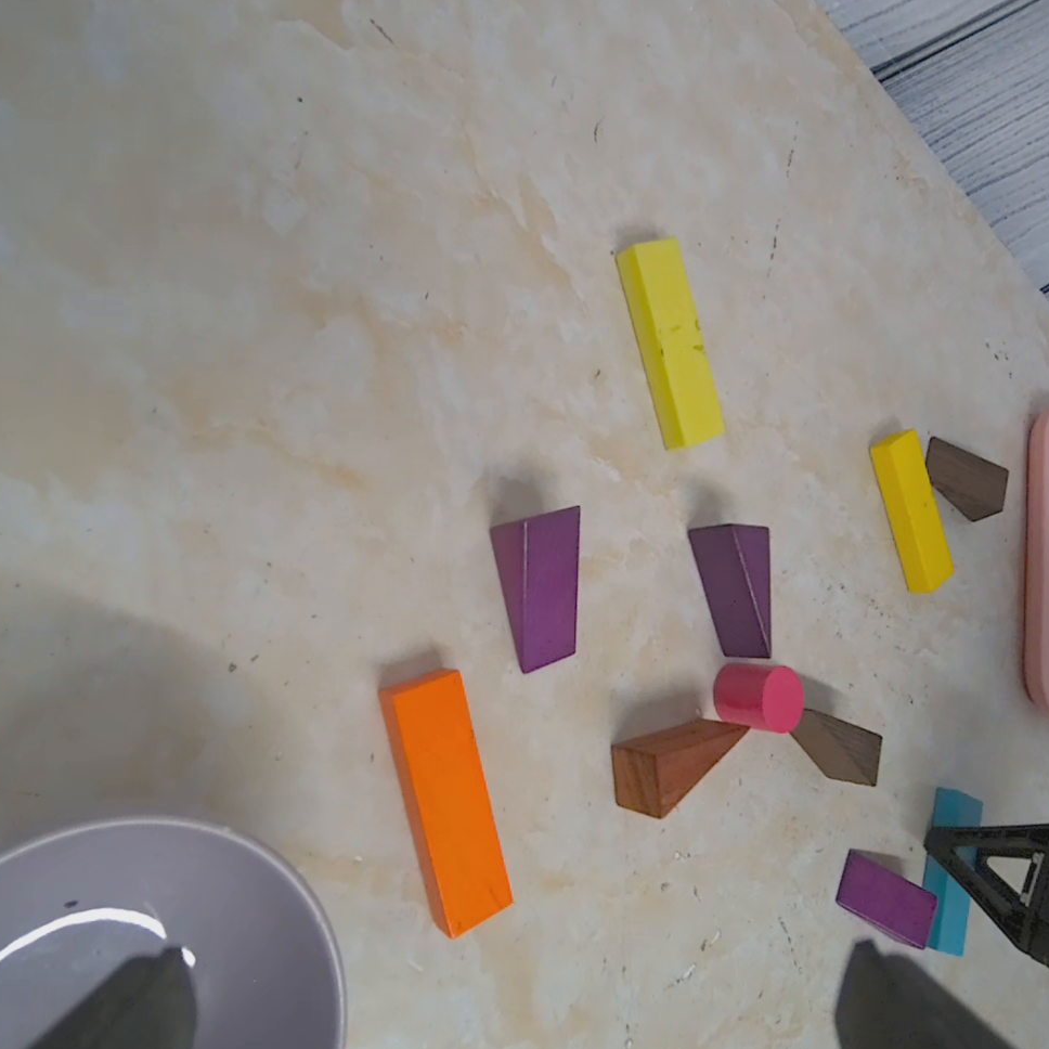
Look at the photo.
approx. length of the orange bar located at (423, 704) (cm)	9
the orange bar located at (423, 704) physical width (cm)	3
3D distance between the orange bar located at (423, 704) and the pink cylinder located at (755, 691) (cm)	16
closer to viewer the pink cylinder located at (755, 691) vs the teal bar located at (958, 808)	pink cylinder
